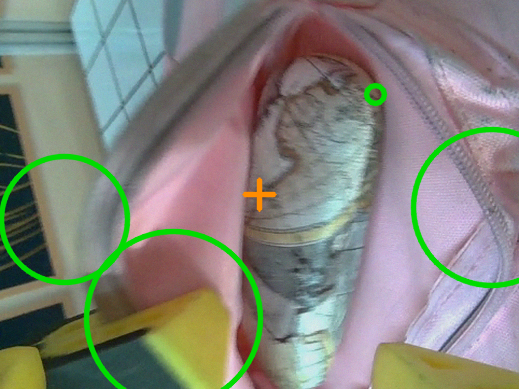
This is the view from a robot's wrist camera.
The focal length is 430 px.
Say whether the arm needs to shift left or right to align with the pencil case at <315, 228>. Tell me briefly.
For the pencil case at <315, 228>, it's right.
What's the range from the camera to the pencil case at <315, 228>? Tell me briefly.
Roughly 15.9 cm from the viewpoint.
